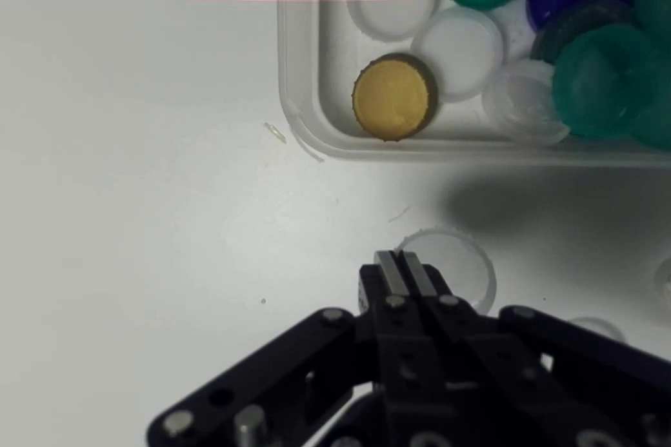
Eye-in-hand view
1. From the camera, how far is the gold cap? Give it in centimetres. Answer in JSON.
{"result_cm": 20.2}
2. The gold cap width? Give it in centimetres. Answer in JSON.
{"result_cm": 3.9}
